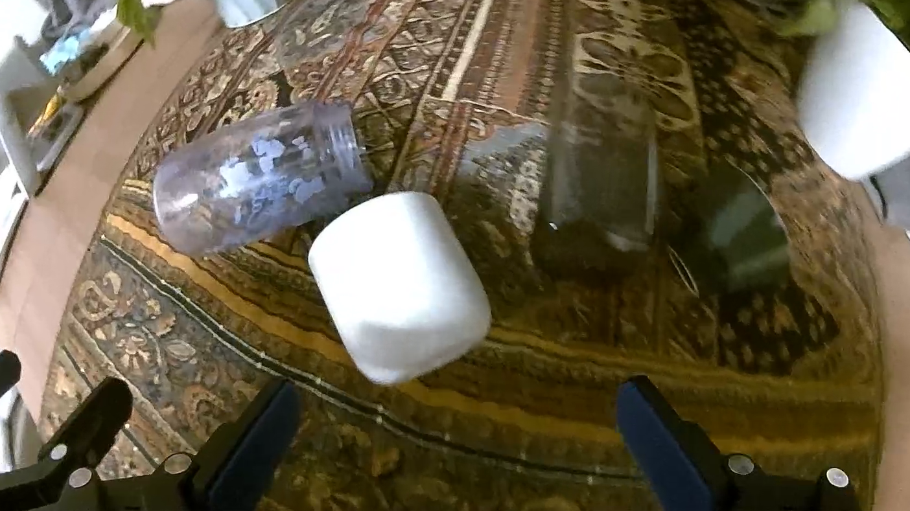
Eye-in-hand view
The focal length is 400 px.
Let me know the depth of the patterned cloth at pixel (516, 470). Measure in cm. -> 17.4
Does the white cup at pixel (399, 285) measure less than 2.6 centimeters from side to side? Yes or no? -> no
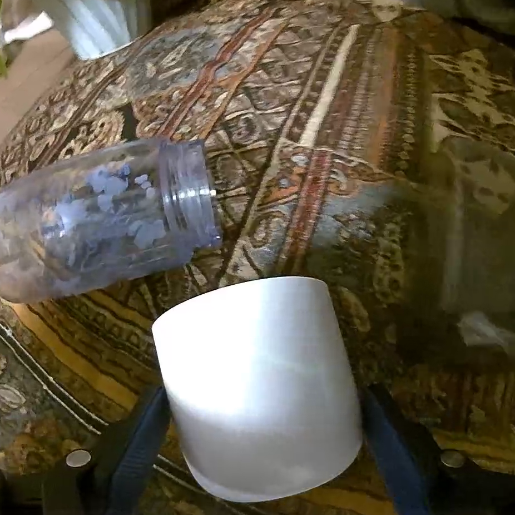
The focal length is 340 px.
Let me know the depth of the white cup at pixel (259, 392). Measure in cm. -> 9.2
